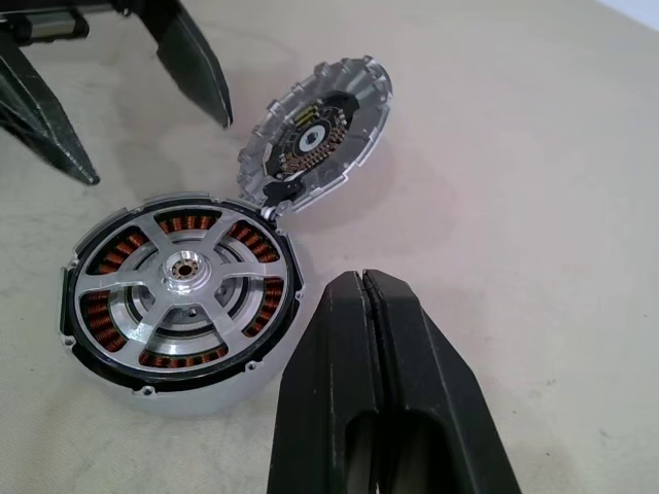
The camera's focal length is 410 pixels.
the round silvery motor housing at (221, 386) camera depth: 14.1 centimeters
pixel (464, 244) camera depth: 20.6 centimeters
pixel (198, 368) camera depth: 13.8 centimeters
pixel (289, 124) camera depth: 19.5 centimeters
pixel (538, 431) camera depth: 15.8 centimeters
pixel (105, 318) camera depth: 14.4 centimeters
